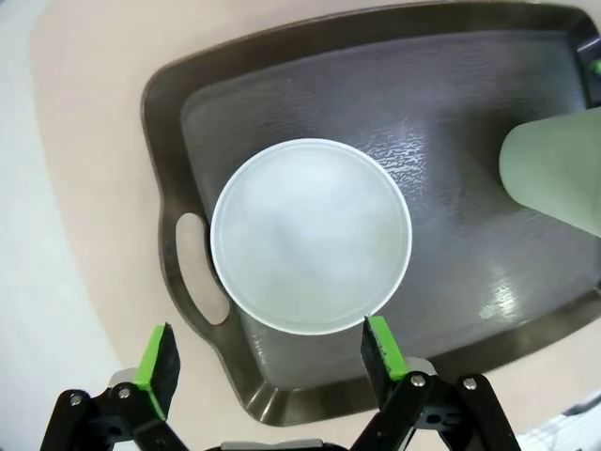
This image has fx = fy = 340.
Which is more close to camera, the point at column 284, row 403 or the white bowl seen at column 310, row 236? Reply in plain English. Of the point at column 284, row 403 and the white bowl seen at column 310, row 236, the one in front from the camera's view is the white bowl seen at column 310, row 236.
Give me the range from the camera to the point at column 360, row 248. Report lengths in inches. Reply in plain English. Relative to the camera, the point at column 360, row 248 sits at a depth of 8.4 in.
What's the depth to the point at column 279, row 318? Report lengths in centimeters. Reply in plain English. From the lens, the point at column 279, row 318 is about 20.1 cm away.
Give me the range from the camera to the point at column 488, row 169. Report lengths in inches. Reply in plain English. Seen from the camera, the point at column 488, row 169 lies at a depth of 8.9 in.
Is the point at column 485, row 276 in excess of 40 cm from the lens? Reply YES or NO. NO.
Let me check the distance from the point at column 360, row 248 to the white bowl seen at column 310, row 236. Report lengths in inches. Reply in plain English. Taking depth into account, the point at column 360, row 248 and the white bowl seen at column 310, row 236 are 1.3 in apart.
